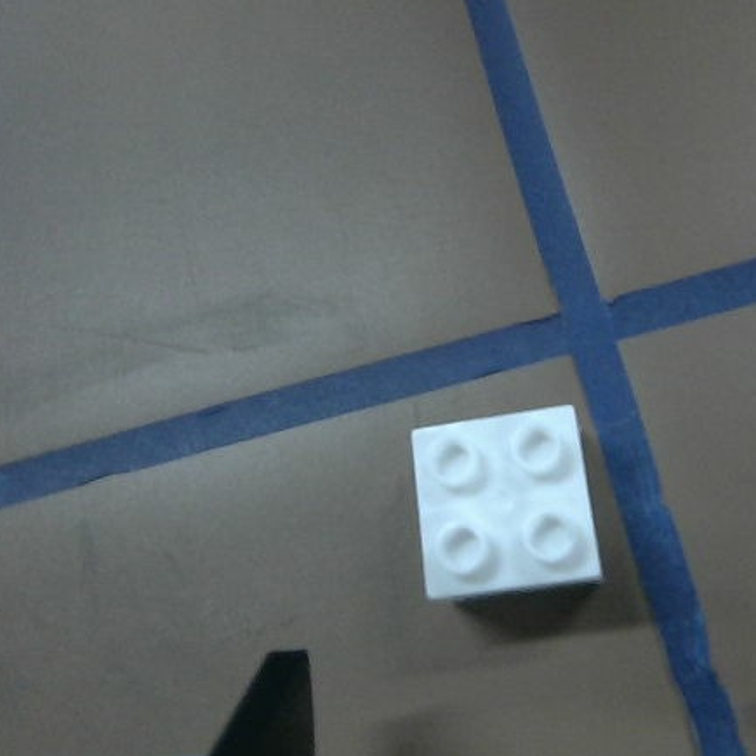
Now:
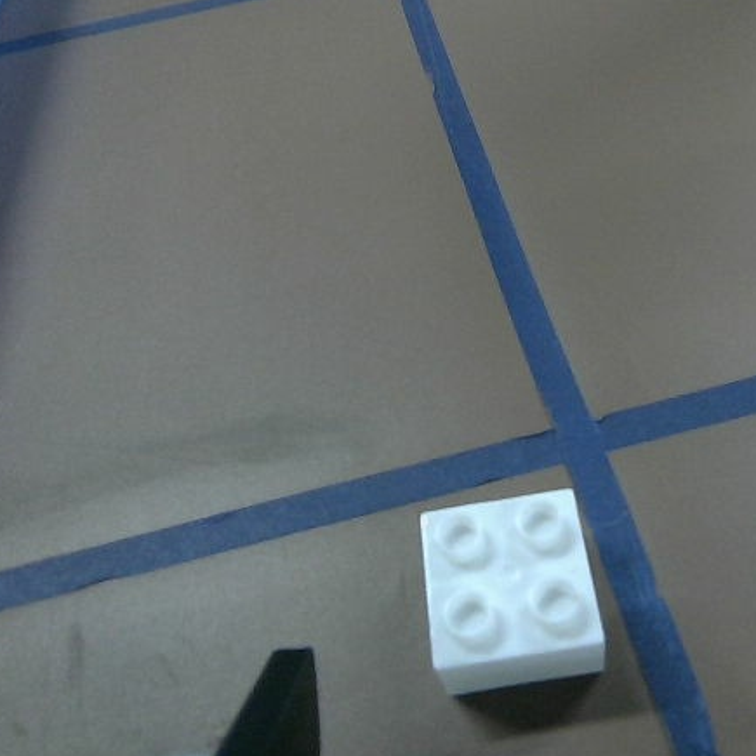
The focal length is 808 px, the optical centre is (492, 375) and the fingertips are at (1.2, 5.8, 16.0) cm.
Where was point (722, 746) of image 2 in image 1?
[717, 661]
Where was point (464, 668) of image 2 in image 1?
[458, 596]
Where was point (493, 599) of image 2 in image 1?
[486, 528]
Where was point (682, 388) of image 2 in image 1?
[704, 264]
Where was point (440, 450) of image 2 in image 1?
[439, 337]
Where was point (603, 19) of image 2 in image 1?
out of view
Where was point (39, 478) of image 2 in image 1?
[27, 365]
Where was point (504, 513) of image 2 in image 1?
[499, 432]
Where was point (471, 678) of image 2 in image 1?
[467, 598]
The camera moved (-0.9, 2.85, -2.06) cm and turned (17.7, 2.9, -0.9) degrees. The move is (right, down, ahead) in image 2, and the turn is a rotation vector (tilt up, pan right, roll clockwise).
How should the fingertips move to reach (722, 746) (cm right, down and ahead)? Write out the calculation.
In image 1: (717, 661)
Lens distortion: small
Without the rotation = (717, 661) rotated by (-17.7, -2.9, 0.9) degrees = (702, 985)
Shift in y = 985 - 746 = 239 px
Pixels from centre = 985 - 375 = 610 px
Depth = (focal length * move down - pixels from centre * move ahead) / shift = (808 * 2.85 - 610 * (-2.06)) / 239 = (2302.8 - (-1256.6)) / 239 = 3559.4 / 239 = 14.9 cm
Right of the camera = (x - centre x) * depth / focal length = (722 - 492) * 14.9 / 808 = 4.2 cm
Down from the camera = (y - centre y) * depth / focal length = (746 - 375) * 14.9 / 808 = 6.8 cm
Offset = (right, down, depth) - fingertips = (4.2, 6.8, 14.9) - (1.2, 5.8, 16.0) = (3.0, 1.0, -1.1) cm
Between the fingers? maybe
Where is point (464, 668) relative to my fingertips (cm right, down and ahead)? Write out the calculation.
In image 1: (458, 596)
Lens distortion: small
Without the rotation = (458, 596) rotated by (-17.7, -2.9, 0.9) degrees = (402, 900)
Shift in y = 900 - 668 = 232 px
Pixels from centre = 900 - 375 = 525 px
Depth = (focal length * move down - pixels from centre * move ahead) / shift = (808 * 2.85 - 525 * (-2.06)) / 232 = (2302.8 - (-1081.5)) / 232 = 3384.3 / 232 = 14.6 cm
Right of the camera = (x - centre x) * depth / focal length = (464 - 492) * 14.6 / 808 = -0.5 cm
Down from the camera = (y - centre y) * depth / focal length = (668 - 375) * 14.6 / 808 = 5.3 cm
Offset = (right, down, depth) - fingertips = (-0.5, 5.3, 14.6) - (1.2, 5.8, 16.0) = (-1.7, -0.5, -1.4) cm
Between the fingers? yes
